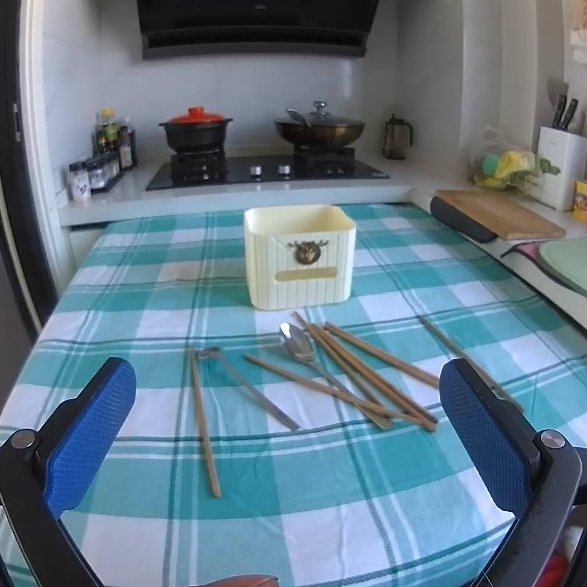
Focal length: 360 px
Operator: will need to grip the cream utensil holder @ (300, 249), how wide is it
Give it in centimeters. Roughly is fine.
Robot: 16 cm
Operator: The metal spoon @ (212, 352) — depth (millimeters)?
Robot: 454 mm
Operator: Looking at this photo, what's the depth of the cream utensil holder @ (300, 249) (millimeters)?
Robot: 517 mm
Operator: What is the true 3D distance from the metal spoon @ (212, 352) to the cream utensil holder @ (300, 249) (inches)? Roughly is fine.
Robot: 7 in
